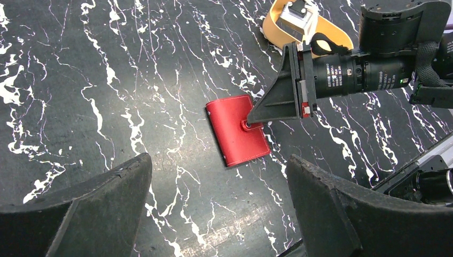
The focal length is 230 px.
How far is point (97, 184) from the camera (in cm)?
9.1
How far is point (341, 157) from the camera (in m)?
0.428
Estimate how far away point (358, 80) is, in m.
0.278
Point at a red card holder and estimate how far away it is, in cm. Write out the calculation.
Position in the image: (241, 139)
Edge pixels: (227, 97), (249, 159)
Size in the image = √((249 - 227)² + (159 - 97)²) = 66 px
True size ≈ 10.2 cm
Depth = focal length · true size / size in the image = 230 · 10.2 / 66 = 35.5 cm
